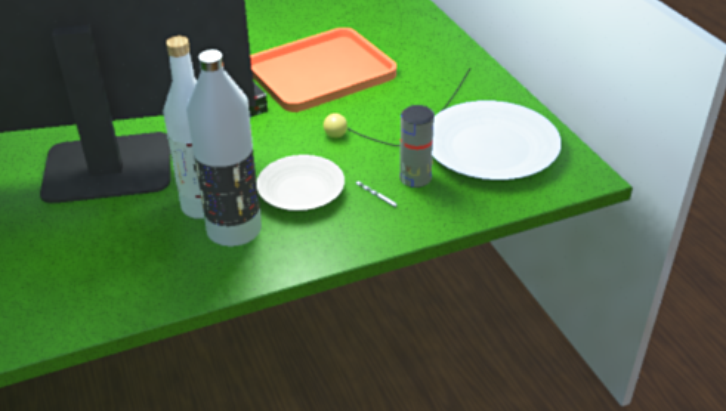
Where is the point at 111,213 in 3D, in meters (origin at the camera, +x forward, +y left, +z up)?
(1.392, 0.413, -0.013)

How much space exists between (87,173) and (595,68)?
0.938 m

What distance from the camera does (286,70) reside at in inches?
67.89

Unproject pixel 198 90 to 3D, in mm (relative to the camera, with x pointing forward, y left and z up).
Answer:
(1178, 227, 159)

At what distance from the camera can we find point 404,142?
138.4cm

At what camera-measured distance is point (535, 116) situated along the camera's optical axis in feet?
5.098

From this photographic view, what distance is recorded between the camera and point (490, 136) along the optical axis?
1537 millimetres

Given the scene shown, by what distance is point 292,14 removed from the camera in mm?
1915

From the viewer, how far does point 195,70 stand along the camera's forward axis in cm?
138.8

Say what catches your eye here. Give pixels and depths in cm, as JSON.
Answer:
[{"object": "bottle", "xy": [224, 154], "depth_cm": 121.7}, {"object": "monitor", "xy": [65, 34], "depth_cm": 128.2}, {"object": "tray", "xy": [321, 68], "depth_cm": 172.6}, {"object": "plate", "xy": [300, 182], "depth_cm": 144.3}]

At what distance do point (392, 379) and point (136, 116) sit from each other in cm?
84.5

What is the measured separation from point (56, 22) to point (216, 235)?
0.409 meters

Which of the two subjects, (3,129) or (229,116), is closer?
(229,116)

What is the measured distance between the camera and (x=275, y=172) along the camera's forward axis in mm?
1448

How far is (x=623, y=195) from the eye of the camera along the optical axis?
1436 mm

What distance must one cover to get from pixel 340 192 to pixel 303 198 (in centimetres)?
6.3
